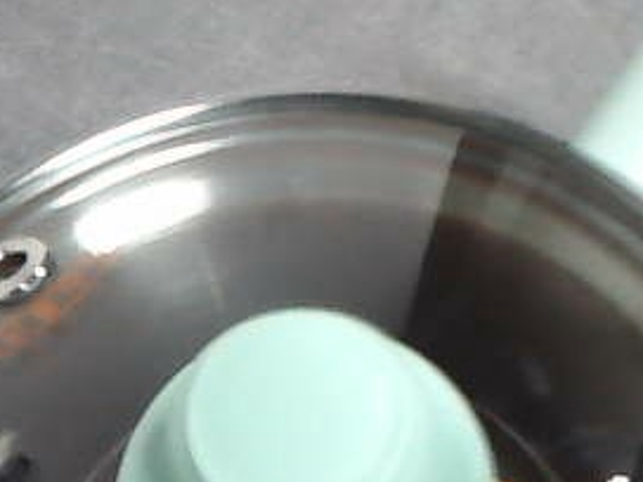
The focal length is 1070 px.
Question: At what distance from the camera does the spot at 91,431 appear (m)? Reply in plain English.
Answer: The distance from the camera to the spot at 91,431 is 0.178 m.

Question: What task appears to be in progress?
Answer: The task is not certain from this single image, but it may involve handling the lid by its knob.

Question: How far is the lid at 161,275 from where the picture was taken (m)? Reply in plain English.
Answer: The estimated depth of the lid at 161,275 from the camera is 0.188 m.

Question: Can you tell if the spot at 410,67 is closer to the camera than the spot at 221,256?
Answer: nope

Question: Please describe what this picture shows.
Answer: The picture shows a close, somewhat blurry view of a round glass lid with a mint-green knob, set against a grey surface, with another mint-green object partly visible at the right edge.

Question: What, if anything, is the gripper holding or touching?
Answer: No gripper can be clearly identified in the view, so it cannot be determined whether it is holding or touching anything.

